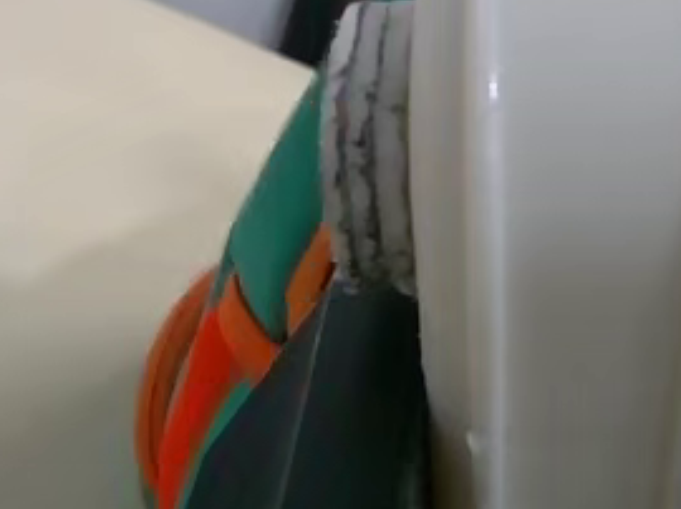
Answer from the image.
**i need the depth for the spot at pixel column 281, row 399
Use inches.**
2.7 inches.

**At what distance from the camera does the spot at pixel column 621, row 474 appear, in inches?**
2.3 inches.

**What depth does the camera see the spot at pixel column 364, row 336 at, in inches?**
2.7 inches.

**How far away from the viewer does the spot at pixel column 44, row 283 sit, in inches?**
17.0 inches.

